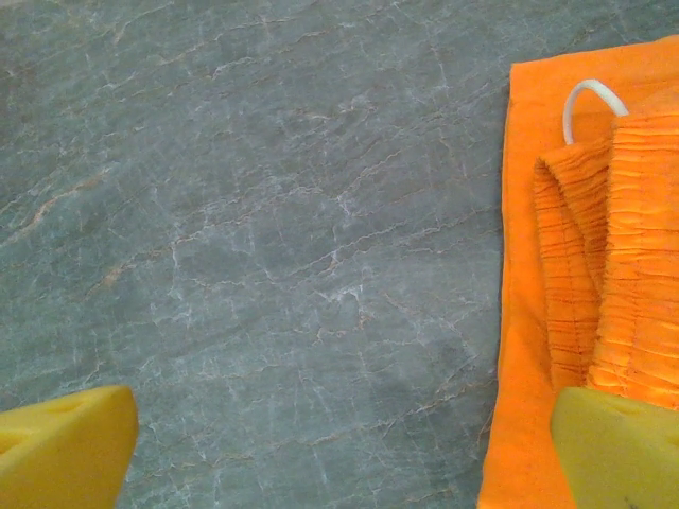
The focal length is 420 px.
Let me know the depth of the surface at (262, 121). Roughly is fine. Estimated at 0.35 metres.
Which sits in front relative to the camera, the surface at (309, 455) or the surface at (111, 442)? The surface at (111, 442).
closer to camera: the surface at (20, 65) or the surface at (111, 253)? Pretty sure it's the surface at (111, 253).
